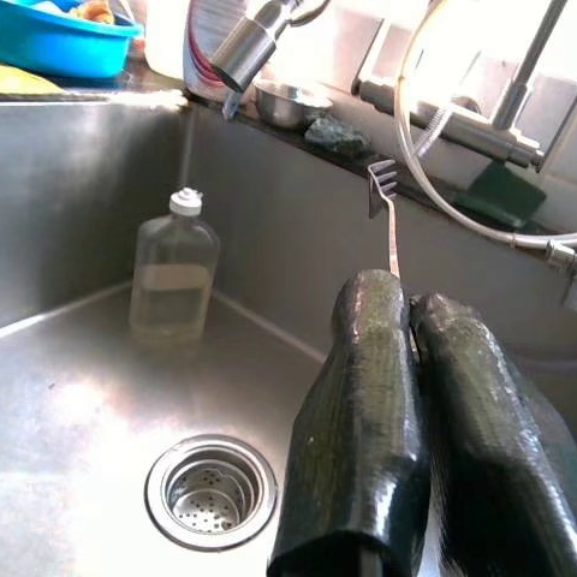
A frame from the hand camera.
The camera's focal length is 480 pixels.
- In the real world, how long is the bowl at (x=289, y=107)?
- 6.9 cm.
- From the camera, how far is the bowl at (x=289, y=107)?
- 48.7 cm.
